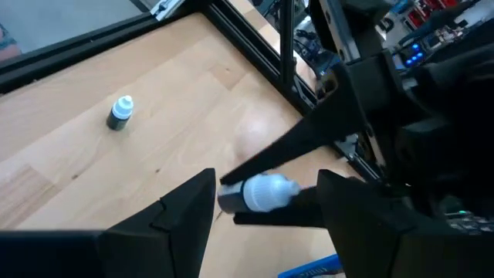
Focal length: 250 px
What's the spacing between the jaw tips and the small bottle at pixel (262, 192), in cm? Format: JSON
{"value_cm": 1}
